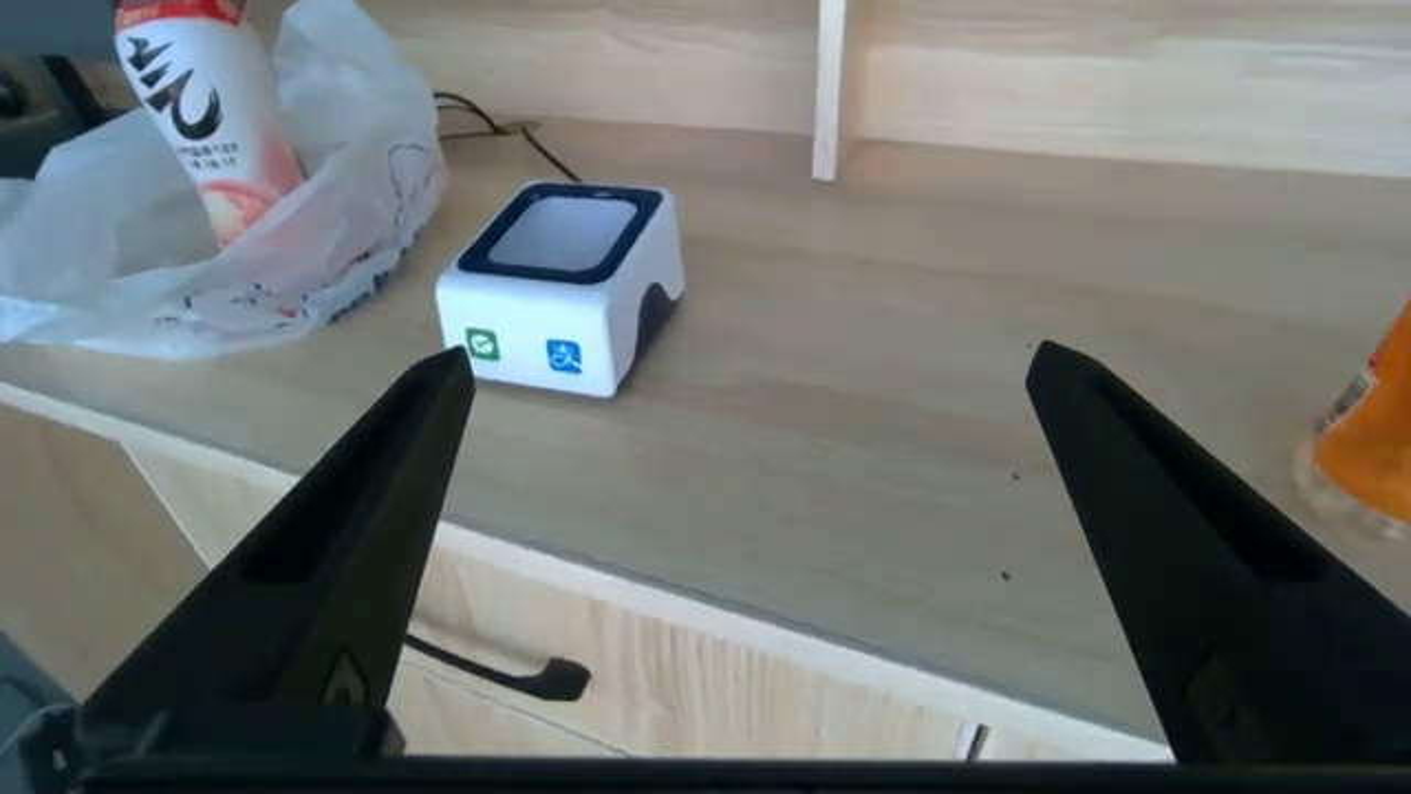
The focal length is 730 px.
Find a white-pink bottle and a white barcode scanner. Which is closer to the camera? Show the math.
White-pink bottle: at (203, 122), depth ~ 37.5 cm
White barcode scanner: at (561, 287), depth ~ 33.5 cm
Depths: 33.5 < 37.5
Closer to the camera: white barcode scanner
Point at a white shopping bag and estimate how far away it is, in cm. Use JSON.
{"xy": [133, 243], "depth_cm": 48.8}
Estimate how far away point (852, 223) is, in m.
0.507
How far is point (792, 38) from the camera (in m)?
0.607
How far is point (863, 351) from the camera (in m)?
0.385
